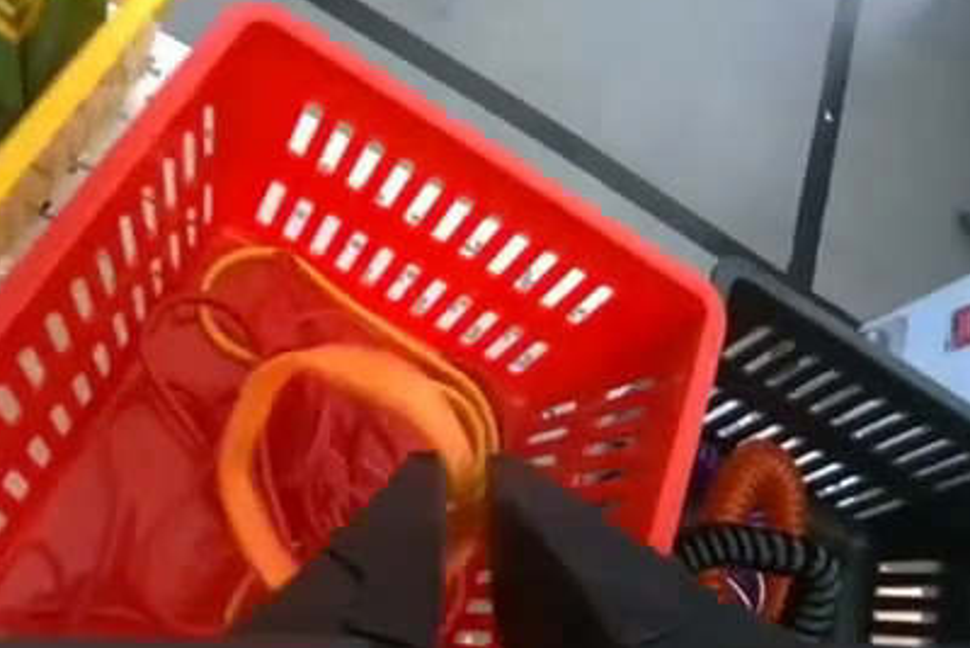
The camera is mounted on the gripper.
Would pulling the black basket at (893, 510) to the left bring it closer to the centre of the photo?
Yes
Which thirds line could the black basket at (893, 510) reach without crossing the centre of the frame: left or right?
Right
